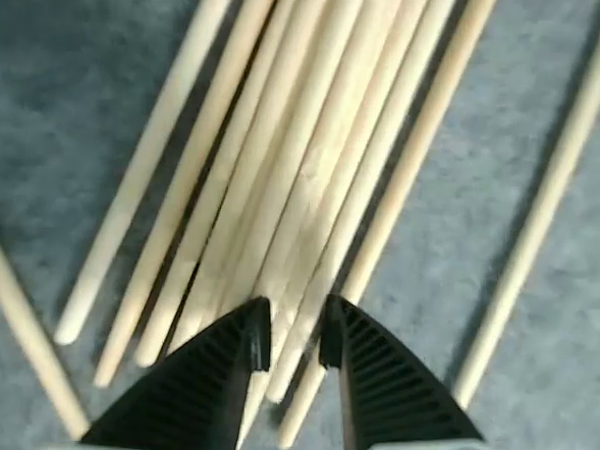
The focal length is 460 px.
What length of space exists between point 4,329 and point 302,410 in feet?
0.29

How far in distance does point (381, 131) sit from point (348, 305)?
48 millimetres

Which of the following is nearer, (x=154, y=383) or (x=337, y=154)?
(x=154, y=383)

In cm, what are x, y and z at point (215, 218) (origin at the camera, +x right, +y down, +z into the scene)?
(-2.3, -0.2, 12.7)

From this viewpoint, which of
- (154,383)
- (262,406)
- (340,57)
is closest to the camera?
(154,383)

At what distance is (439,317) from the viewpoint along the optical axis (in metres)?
0.14

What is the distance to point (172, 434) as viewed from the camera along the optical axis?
82 millimetres

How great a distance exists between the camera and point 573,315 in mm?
149

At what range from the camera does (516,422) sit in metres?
0.16

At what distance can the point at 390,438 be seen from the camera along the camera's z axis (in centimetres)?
7.9

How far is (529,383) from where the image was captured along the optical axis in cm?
15.4

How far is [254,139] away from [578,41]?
94mm

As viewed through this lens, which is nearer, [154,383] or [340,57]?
[154,383]

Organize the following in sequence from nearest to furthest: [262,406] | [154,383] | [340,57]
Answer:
[154,383]
[340,57]
[262,406]

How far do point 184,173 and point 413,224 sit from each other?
67 mm

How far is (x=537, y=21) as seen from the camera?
0.13m

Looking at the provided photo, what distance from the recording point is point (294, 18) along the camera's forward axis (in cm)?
11.5

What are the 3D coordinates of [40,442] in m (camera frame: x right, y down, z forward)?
(-0.079, 0.066, 0.139)

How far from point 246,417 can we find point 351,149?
0.09 m

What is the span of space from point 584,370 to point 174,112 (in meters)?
0.15

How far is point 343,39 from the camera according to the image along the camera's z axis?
117mm

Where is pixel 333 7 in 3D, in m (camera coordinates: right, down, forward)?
(0.008, -0.054, 0.115)

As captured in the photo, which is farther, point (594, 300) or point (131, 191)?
point (594, 300)
